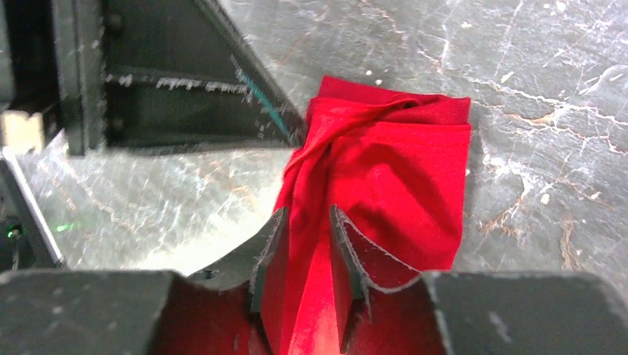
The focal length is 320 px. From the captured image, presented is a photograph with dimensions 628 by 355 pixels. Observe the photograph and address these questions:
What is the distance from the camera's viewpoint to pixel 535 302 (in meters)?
0.032

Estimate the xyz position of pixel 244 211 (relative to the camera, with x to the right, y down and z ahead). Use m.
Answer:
(-0.042, 0.020, 0.199)

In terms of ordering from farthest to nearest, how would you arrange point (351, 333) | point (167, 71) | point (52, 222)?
point (52, 222) > point (167, 71) > point (351, 333)

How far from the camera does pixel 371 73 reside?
0.535 feet

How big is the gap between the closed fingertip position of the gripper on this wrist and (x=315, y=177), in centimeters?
2.1

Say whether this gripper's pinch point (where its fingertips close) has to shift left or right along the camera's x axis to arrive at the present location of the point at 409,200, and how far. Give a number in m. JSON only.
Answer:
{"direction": "right", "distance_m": 0.046}

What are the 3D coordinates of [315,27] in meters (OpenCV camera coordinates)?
(0.002, -0.084, 0.177)

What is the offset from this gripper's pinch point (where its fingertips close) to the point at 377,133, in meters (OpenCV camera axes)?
(0.032, -0.038, 0.000)

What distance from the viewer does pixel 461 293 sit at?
0.033 meters

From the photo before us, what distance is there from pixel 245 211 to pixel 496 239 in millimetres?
135

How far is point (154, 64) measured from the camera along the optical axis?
10.3 centimetres

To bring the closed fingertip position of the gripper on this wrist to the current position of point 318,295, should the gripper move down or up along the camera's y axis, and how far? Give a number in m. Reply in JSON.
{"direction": "down", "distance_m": 0.045}

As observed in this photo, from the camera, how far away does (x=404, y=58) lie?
0.156 meters

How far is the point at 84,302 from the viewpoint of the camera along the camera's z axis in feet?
0.106

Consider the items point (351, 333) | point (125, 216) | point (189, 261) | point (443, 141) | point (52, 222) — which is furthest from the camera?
point (52, 222)

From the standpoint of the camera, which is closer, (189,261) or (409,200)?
(409,200)

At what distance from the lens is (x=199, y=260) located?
0.705 feet

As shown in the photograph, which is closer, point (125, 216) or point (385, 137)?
point (385, 137)

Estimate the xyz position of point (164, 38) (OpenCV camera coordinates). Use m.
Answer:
(-0.047, -0.045, 0.101)

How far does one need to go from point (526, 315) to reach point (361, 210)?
0.126m

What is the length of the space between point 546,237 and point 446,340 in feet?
0.420

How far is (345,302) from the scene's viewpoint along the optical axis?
0.091m

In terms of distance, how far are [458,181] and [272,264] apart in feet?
0.303

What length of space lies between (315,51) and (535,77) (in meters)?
0.105

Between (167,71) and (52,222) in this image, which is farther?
(52,222)

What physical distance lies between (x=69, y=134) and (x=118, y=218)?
0.632 feet

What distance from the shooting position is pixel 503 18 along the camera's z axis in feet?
0.450
